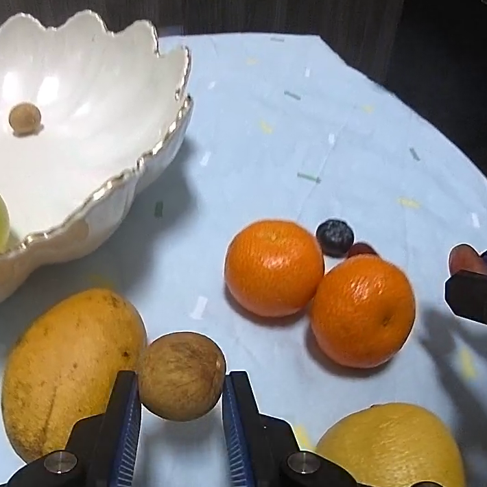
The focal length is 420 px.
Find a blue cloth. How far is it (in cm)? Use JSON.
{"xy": [255, 140], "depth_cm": 27.8}
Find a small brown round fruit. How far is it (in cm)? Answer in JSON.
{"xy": [181, 375], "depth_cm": 10.9}
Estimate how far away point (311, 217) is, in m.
0.23
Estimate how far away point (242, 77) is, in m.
0.34
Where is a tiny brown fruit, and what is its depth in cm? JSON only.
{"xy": [25, 116], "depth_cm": 26.4}
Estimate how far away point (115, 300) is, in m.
0.16
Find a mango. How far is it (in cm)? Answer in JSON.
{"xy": [70, 384], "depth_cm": 13.9}
